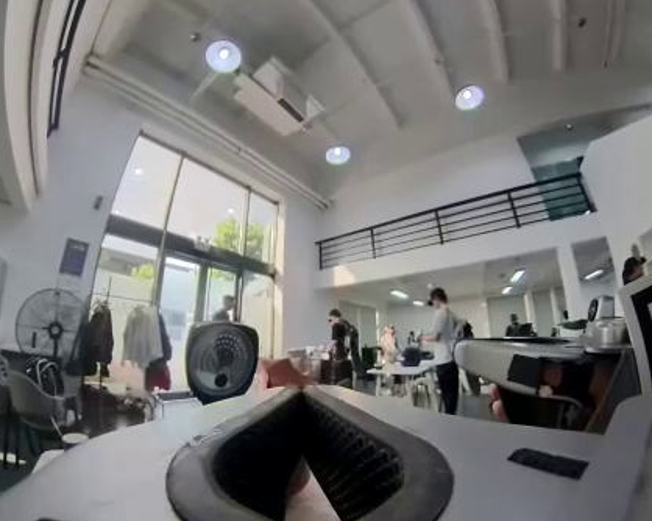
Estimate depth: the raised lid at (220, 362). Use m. ~0.666 m.
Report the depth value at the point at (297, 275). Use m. ~5.490 m.
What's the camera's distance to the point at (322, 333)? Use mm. ~5852 mm.
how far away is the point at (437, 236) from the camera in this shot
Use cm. ~466.1 cm.
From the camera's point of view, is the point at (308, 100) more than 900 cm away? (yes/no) No.
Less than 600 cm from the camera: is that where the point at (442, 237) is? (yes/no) Yes.
